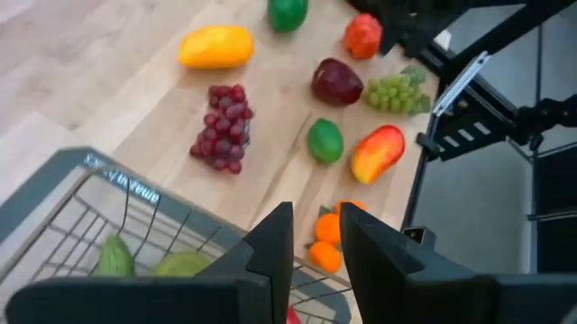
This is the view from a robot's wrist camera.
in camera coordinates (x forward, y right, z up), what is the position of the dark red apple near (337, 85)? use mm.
465, 75, 126
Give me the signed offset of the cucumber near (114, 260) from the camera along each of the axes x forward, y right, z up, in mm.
288, -175, -96
